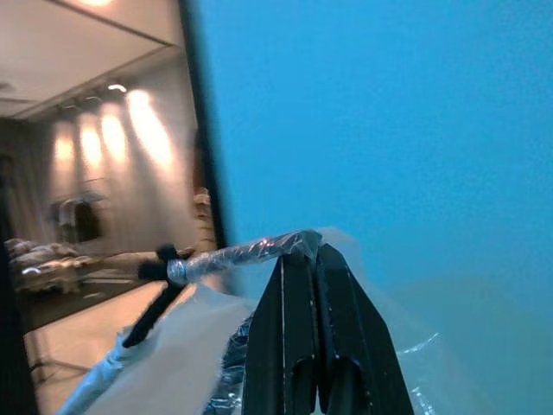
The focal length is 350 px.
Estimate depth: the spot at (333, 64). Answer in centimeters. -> Maybe 32.3 cm.
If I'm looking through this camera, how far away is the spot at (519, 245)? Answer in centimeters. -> Somewhere near 25.6 cm.
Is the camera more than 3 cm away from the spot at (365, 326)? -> yes
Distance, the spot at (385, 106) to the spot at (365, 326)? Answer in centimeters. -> Roughly 26.3 cm in a straight line.
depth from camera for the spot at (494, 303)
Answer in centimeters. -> 26.0 cm or so.
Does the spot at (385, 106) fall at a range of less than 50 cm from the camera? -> yes
